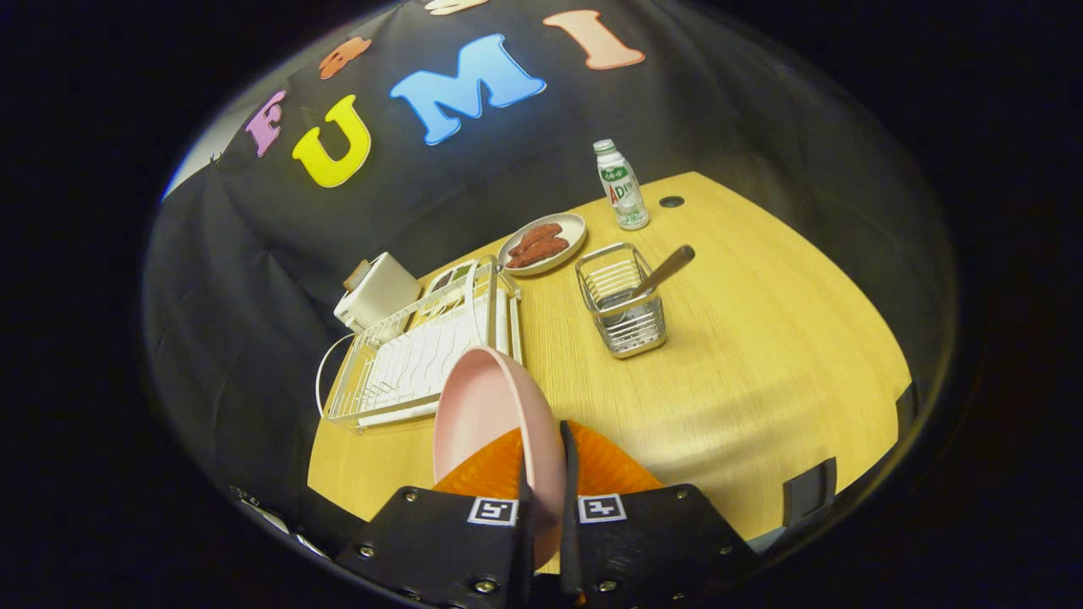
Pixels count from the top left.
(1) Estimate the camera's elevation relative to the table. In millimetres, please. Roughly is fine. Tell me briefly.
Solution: It's 257 millimetres up.
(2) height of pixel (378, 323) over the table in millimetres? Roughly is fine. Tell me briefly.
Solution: It's 85 millimetres up.
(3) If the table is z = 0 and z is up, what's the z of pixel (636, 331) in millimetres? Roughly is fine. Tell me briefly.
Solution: Its height is 31 millimetres.
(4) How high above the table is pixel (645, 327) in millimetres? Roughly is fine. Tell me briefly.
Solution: It's 32 millimetres up.
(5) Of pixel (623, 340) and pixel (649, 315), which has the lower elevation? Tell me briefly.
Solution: It's pixel (623, 340).
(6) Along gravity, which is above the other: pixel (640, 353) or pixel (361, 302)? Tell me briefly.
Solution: It's pixel (361, 302).
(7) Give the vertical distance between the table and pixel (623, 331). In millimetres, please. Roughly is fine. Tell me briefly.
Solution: It's 34 millimetres up.
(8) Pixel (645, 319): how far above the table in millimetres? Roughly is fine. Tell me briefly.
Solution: It's 40 millimetres up.
